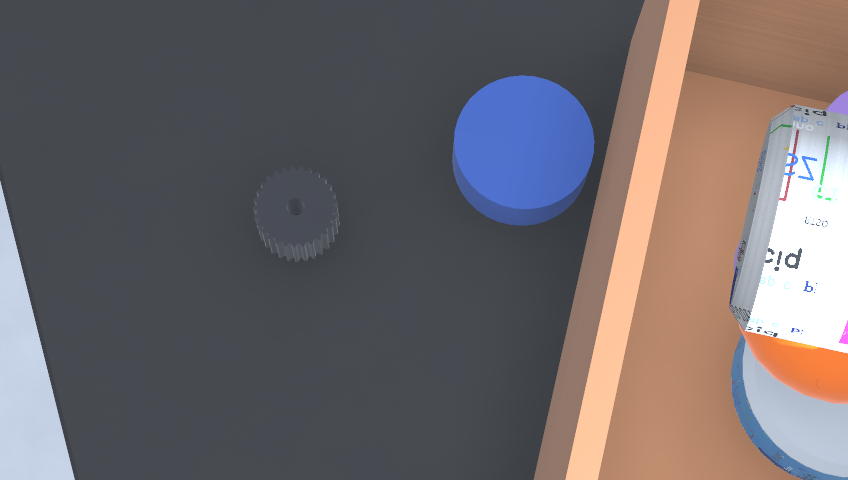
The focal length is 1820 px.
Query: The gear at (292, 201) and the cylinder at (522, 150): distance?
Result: Approximately 10 cm
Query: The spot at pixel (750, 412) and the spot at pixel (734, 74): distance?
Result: Approximately 15 cm
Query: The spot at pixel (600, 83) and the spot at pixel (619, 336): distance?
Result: Approximately 27 cm
